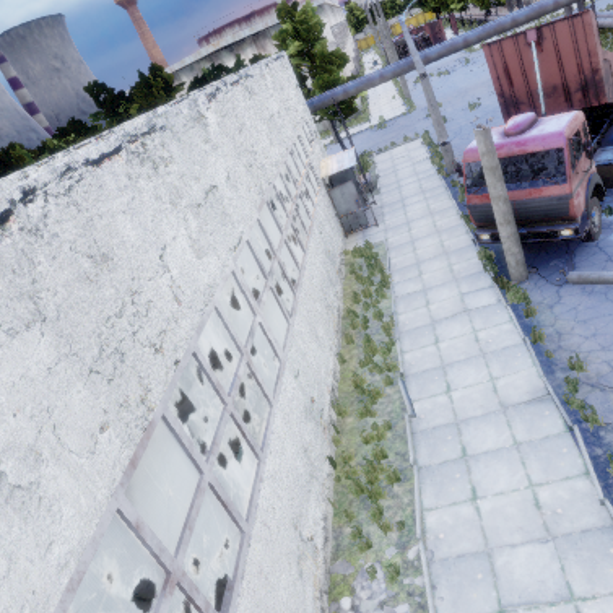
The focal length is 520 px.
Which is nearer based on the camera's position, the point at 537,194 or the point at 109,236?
the point at 109,236

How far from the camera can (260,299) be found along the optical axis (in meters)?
10.7

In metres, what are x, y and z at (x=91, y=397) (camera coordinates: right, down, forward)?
(-2.11, 0.87, 5.26)

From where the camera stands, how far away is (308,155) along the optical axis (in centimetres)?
2053

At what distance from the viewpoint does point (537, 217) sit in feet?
44.7

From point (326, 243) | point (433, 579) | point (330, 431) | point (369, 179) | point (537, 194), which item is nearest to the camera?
point (433, 579)

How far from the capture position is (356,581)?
9.23 meters

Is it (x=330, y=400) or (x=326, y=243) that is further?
(x=326, y=243)

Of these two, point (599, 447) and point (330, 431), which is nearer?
point (599, 447)

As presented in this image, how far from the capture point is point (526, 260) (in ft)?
49.9

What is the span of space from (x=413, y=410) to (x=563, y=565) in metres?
4.47

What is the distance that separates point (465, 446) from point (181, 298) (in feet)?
21.6

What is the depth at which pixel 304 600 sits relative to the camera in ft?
27.3

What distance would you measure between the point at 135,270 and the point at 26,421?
258 cm

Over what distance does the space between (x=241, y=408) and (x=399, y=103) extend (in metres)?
38.1

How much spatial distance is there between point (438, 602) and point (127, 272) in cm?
685

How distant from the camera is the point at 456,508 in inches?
377

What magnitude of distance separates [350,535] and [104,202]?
23.7 feet

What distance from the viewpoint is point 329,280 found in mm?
16992

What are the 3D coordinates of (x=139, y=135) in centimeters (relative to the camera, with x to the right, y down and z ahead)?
(-251, -259, 775)

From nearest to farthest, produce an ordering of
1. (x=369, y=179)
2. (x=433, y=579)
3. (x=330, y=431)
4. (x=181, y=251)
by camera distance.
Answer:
(x=181, y=251) < (x=433, y=579) < (x=330, y=431) < (x=369, y=179)

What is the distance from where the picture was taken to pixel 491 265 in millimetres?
15311

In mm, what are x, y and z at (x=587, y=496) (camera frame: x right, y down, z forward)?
(4674, 3119, 8705)
